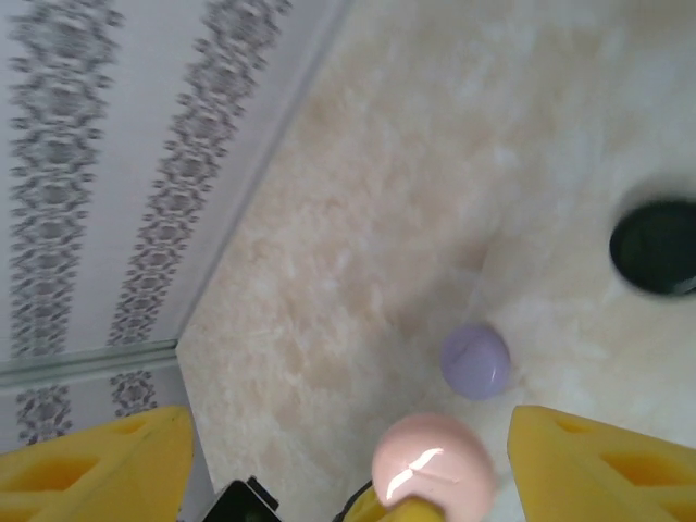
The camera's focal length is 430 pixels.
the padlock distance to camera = not in view
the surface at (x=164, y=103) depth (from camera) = 0.427 meters
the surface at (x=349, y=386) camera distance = 0.405 meters
